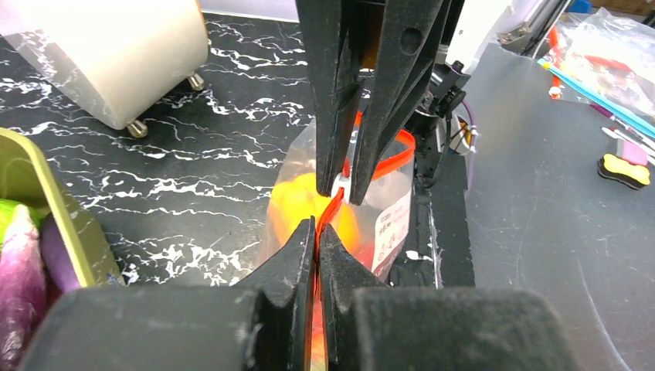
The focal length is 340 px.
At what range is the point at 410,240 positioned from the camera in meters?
0.474

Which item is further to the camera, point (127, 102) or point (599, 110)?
point (599, 110)

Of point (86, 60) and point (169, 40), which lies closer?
point (86, 60)

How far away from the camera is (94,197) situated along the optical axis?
46.2 centimetres

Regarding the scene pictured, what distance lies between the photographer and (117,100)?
408 millimetres

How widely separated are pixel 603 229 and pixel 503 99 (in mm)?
273

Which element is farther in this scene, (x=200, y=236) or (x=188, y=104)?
(x=188, y=104)

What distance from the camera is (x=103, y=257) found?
1.135 ft

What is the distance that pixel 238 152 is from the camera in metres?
0.516

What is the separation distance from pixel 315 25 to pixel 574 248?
1.780ft

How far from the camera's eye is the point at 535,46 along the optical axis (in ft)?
2.225

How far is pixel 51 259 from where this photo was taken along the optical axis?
0.331 metres

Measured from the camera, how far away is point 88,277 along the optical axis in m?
0.259

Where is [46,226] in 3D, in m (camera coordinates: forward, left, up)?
(0.358, 0.299, -0.041)

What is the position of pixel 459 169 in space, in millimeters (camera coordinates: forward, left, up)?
(534, -221, 31)

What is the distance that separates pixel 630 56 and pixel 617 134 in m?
0.186

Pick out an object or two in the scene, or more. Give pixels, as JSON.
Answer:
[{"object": "red-orange zipper", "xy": [386, 158]}]

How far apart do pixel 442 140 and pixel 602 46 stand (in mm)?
441
